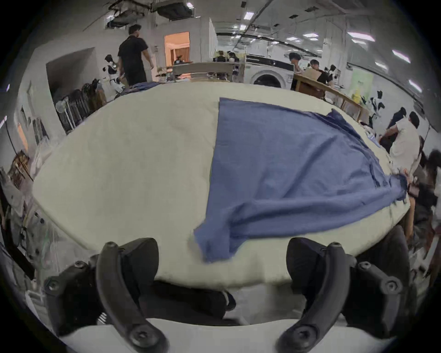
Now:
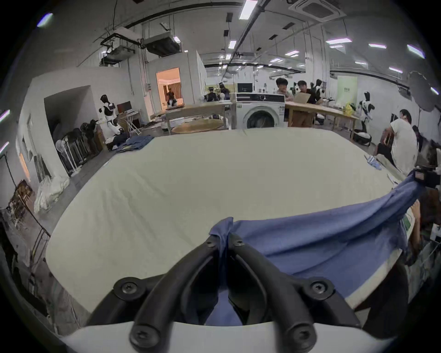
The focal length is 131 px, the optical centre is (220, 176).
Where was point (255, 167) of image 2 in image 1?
[256, 100]
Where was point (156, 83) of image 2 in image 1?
[164, 46]
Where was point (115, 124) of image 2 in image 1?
[118, 82]
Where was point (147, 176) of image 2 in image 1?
[151, 101]
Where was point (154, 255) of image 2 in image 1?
[145, 141]
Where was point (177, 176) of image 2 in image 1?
[181, 99]
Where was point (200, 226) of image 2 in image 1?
[198, 121]
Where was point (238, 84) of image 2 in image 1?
[249, 55]
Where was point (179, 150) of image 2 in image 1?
[184, 88]
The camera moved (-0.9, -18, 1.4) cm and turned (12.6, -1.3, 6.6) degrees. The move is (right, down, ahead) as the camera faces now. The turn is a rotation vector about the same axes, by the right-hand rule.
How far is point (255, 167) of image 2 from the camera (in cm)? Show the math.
In image 1: (256, 100)
Lens distortion: too large to triangulate
Estimated depth ≈ 50.6 cm
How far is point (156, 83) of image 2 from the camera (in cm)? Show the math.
In image 1: (164, 46)
Lens distortion: too large to triangulate
Estimated depth ≈ 447.2 cm
